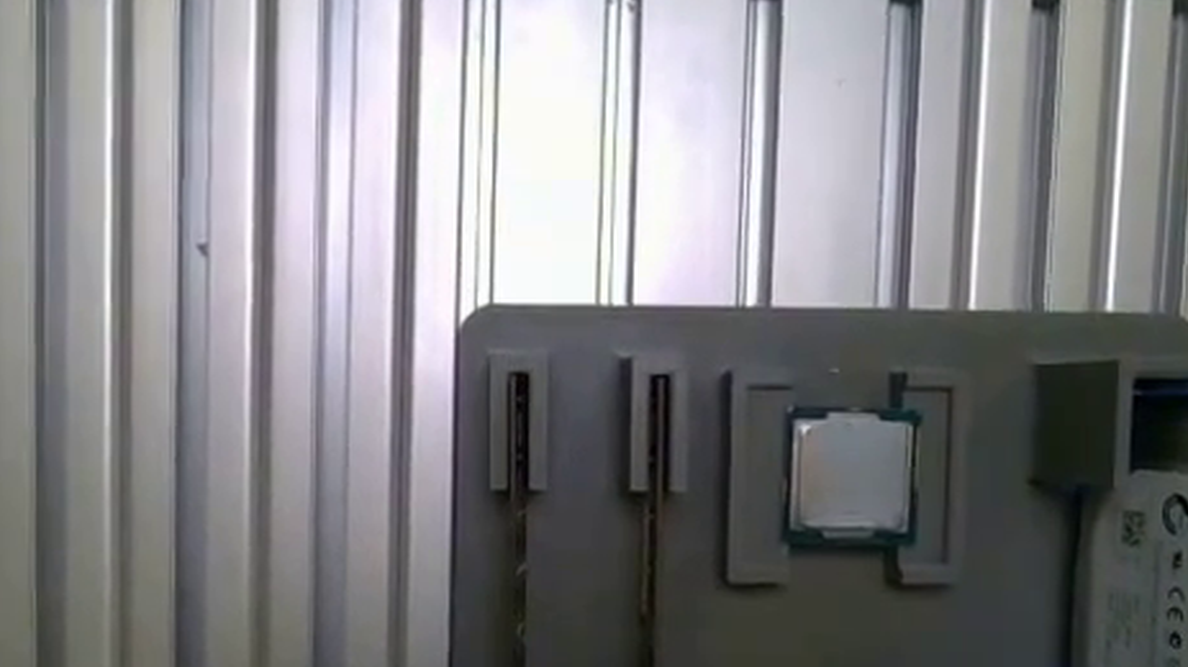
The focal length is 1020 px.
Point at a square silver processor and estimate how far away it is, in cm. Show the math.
Position in the image: (850, 455)
Edges: (849, 537), (853, 411)
Span in pixels = √((853 - 849)² + (537 - 411)²) = 126 px
True span ≈ 3.3 cm
Distance = focal length · true span / span in pixels = 1020 · 3.3 / 126 = 26.7 cm
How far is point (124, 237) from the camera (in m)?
0.281
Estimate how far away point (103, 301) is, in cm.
28.1
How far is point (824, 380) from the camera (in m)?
0.275
